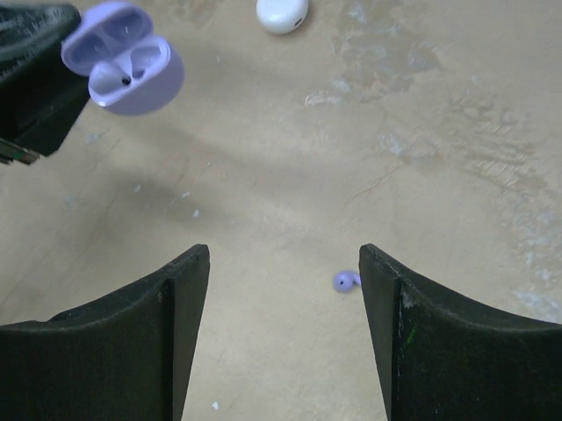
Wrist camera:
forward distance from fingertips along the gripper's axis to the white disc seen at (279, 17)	10 inches
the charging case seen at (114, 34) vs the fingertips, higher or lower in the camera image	higher
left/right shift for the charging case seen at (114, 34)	3 inches to the left
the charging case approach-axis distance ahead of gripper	4 inches
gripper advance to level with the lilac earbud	2 inches
